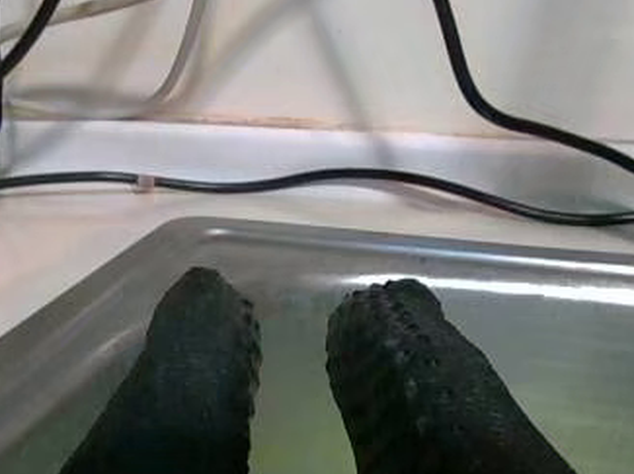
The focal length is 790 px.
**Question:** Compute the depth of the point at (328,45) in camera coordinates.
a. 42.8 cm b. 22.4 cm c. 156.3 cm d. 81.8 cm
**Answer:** a. 42.8 cm

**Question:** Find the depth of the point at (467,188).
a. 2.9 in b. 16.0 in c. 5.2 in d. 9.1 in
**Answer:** b. 16.0 in

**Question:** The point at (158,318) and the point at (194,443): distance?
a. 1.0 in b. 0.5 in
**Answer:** a. 1.0 in

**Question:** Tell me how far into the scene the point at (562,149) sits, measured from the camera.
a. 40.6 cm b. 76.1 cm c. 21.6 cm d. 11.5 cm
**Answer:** a. 40.6 cm

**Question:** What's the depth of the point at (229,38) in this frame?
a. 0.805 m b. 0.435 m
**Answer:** b. 0.435 m

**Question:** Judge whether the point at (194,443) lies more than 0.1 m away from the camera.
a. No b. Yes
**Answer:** a. No

